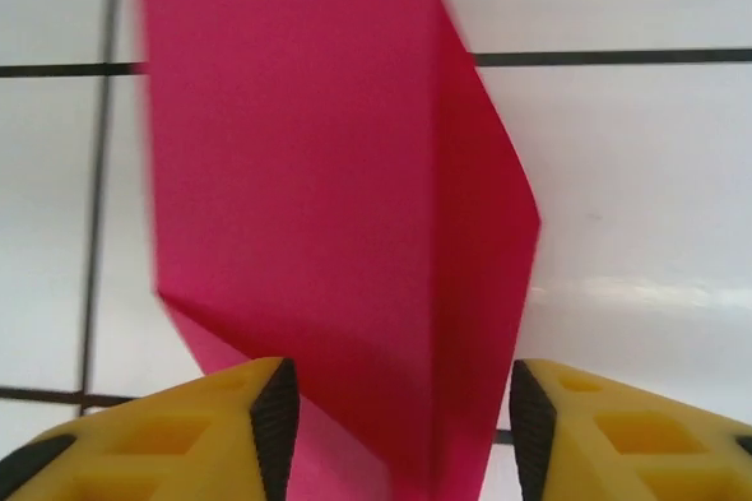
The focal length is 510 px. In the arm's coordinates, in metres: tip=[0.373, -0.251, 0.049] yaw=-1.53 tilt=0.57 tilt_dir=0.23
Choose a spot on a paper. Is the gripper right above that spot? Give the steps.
Paper: pixel (346, 217)
Going straight down, the gripper lands at: (420, 343)
Error right in the image ≈ -0.021 m
Error up in the image ≈ 0.033 m
Image right, in the arm's axes = (cos(yaw), sin(yaw)) = (cos(-1.53), sin(-1.53)) = (0.041, -0.999)
Image up, in the arm's axes = (-sin(yaw), cos(yaw)) = (0.999, 0.041)
Move = error right × image right + error up × image up = -0.021 × (0.041, -0.999) + 0.033 × (0.999, 0.041) = (0.032, 0.022) m
Goal = tip + move = (0.373, -0.251) + (0.032, 0.022) = (0.405, -0.229) m
Distance to move = √(0.032² + 0.022²) = 0.039 m
Lined up (within 0.02 m)? 0.039 ≥ 0.02, so no
